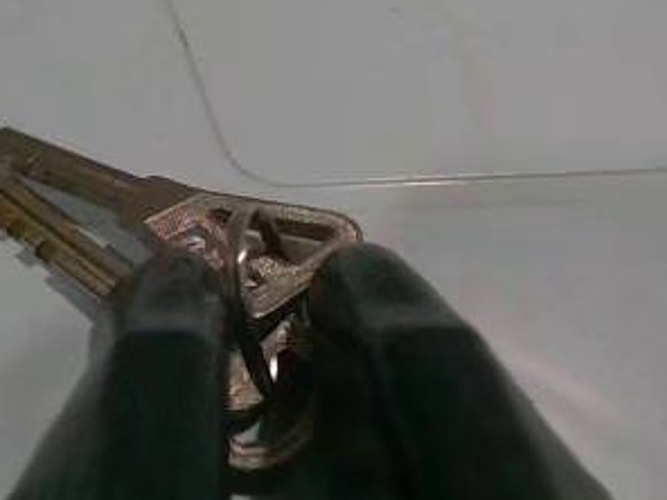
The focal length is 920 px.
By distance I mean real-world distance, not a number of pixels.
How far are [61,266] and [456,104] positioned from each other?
0.213 feet

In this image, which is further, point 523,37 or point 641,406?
point 523,37

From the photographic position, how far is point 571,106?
148mm

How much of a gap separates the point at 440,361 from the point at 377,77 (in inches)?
3.04

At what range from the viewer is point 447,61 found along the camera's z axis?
15.0 cm

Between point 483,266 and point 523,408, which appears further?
point 483,266

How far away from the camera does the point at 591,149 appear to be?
0.468 ft

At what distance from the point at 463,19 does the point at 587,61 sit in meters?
0.021

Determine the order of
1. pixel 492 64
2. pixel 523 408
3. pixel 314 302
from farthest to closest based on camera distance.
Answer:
pixel 492 64, pixel 314 302, pixel 523 408

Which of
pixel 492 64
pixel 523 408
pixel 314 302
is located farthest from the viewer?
pixel 492 64

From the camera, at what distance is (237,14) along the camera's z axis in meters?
0.150

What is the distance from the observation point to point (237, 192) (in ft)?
0.403

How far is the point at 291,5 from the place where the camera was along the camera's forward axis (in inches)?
6.05

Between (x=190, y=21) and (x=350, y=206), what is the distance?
0.046 metres

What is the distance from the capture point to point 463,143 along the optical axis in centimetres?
13.8

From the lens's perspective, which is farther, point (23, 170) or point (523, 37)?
point (523, 37)

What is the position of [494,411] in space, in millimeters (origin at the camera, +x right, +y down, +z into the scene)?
(12, 12, 72)

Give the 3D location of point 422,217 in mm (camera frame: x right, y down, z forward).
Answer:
(12, -4, 126)

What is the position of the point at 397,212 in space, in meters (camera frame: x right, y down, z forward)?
(0.008, -0.005, 0.125)

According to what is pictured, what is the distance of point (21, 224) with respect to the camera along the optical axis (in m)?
0.116

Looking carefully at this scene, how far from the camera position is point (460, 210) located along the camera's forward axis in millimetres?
129

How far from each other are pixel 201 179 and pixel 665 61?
84 millimetres

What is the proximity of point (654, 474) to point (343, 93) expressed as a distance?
68 mm
